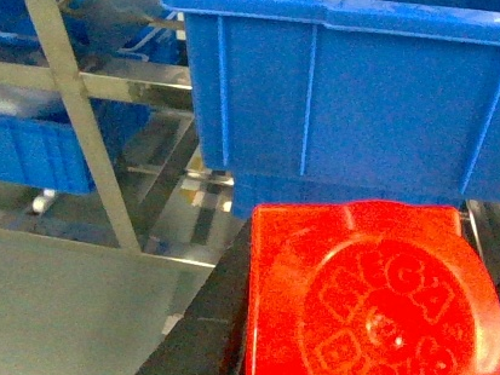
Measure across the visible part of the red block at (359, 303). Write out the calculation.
Actual span ≈ 3.3 cm
Edge pixels: (250, 303), (499, 303)
Span in pixels = 499 - 250 = 249 px
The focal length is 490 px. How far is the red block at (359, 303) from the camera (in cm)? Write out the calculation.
Distance from the camera = focal length · actual span / span in pixels = 490 · 3.3 / 249 = 6.5 cm
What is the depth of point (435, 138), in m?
0.379
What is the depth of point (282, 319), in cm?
6.5
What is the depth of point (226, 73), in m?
0.368
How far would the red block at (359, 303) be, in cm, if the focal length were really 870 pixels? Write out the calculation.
Distance from the camera = focal length · actual span / span in pixels = 870 · 3.3 / 249 = 11.5 cm
